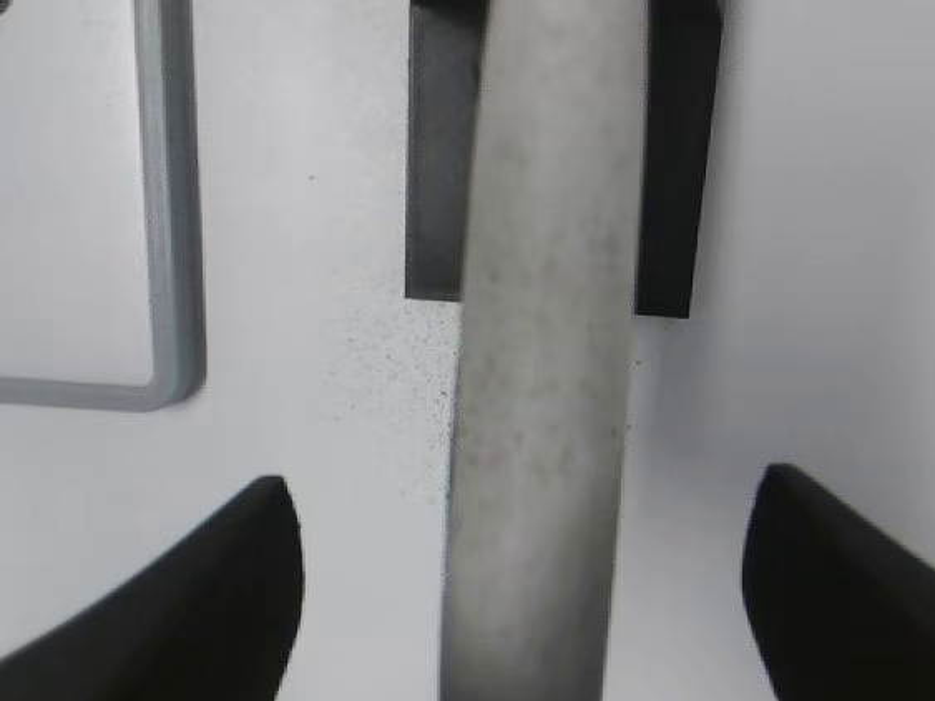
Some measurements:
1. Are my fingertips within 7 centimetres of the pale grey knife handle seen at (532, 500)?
yes
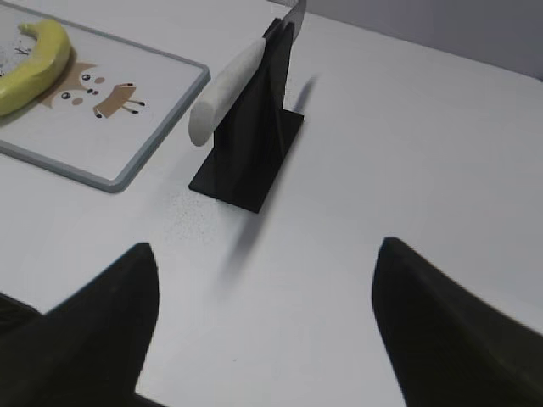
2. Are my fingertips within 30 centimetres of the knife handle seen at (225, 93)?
yes
